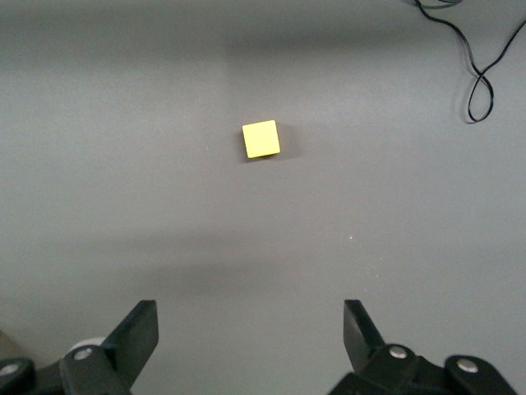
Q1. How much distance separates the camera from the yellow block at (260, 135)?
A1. 0.483 m.

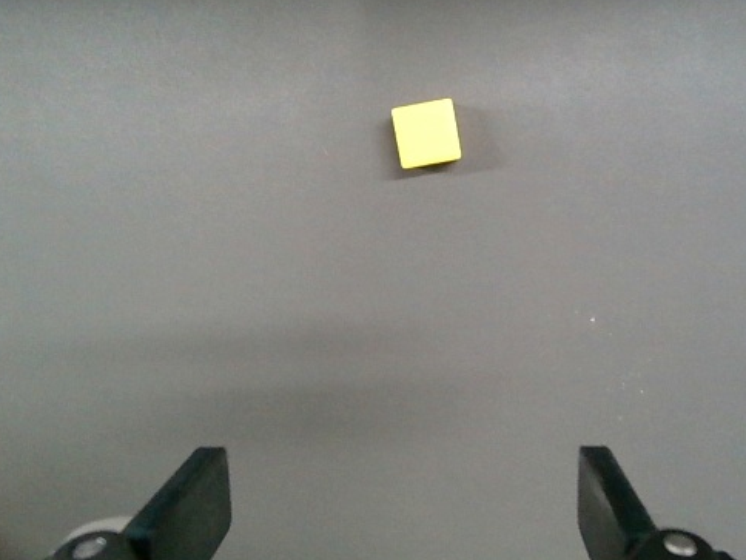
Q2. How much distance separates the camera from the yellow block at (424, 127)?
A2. 0.487 m.

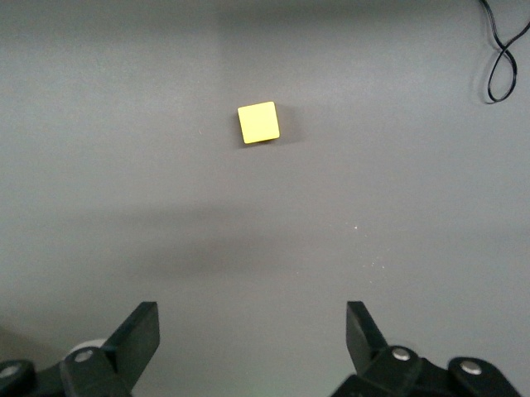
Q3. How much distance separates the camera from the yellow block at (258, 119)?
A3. 0.441 m.

